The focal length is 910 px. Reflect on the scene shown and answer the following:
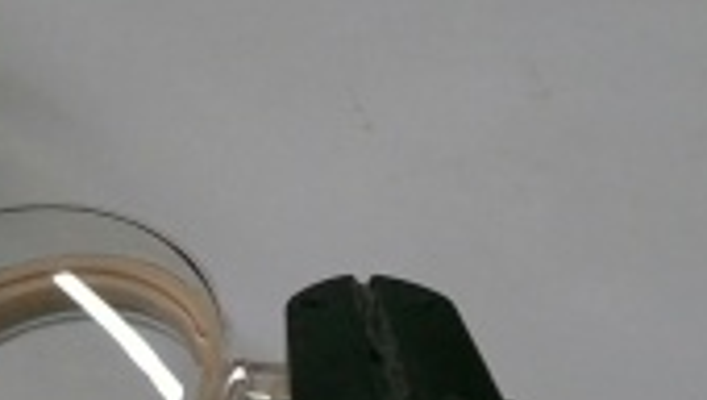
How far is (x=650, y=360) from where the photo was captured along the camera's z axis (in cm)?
27.3

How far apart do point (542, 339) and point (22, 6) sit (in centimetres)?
32.2

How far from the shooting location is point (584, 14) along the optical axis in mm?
419

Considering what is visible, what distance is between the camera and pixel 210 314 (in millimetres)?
171

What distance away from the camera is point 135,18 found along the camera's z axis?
444 mm

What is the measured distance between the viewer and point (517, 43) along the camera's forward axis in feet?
1.32

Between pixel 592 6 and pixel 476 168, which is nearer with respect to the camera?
pixel 476 168

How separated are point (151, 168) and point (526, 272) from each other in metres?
0.15

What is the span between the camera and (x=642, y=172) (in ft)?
1.10

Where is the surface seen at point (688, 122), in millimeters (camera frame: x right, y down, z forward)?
(126, -28, 356)

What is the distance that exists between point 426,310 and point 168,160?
10.66 inches

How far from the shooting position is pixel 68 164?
14.25 inches

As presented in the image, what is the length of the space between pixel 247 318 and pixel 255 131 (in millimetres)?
101

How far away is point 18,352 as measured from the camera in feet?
0.59

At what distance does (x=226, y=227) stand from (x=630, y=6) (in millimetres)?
213

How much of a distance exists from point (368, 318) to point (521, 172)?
0.24 m

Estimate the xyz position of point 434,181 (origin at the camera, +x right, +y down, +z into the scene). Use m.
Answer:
(0.029, -0.006, 0.340)

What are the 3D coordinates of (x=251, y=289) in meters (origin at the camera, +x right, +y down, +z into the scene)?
(-0.035, 0.031, 0.304)

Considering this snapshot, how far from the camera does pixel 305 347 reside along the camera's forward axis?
0.09 metres
